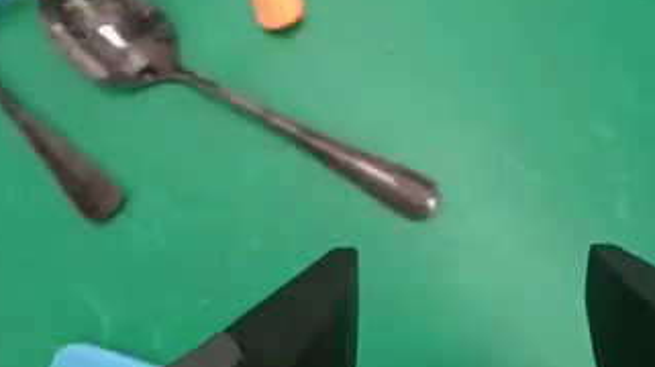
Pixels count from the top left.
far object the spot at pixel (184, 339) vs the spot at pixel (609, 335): The spot at pixel (184, 339)
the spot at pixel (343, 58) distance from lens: 10.5 inches
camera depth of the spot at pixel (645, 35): 9.9 inches
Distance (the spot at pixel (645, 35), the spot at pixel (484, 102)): 2.8 inches
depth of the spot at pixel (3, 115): 11.1 inches
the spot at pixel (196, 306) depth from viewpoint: 9.8 inches
